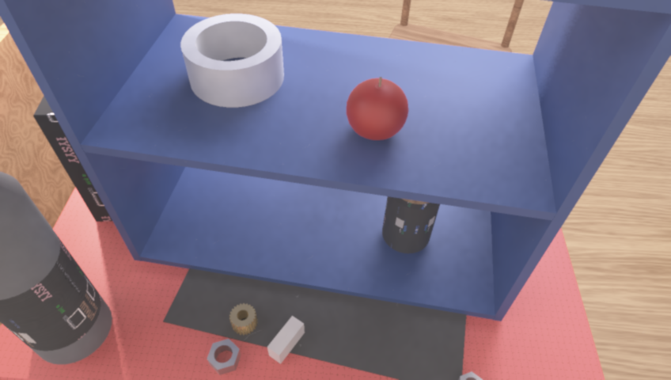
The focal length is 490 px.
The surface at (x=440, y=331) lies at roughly 23.4in from the camera.
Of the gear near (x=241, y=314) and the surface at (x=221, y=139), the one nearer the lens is the surface at (x=221, y=139).
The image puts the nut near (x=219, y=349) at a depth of 22.3in.
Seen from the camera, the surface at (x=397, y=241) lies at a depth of 24.9in.
